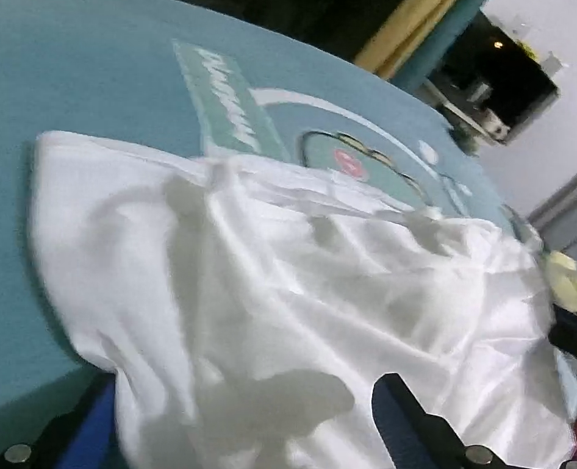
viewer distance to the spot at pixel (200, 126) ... 21.1 cm.
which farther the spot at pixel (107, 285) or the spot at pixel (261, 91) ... The spot at pixel (261, 91).
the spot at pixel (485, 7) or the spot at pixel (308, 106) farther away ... The spot at pixel (485, 7).
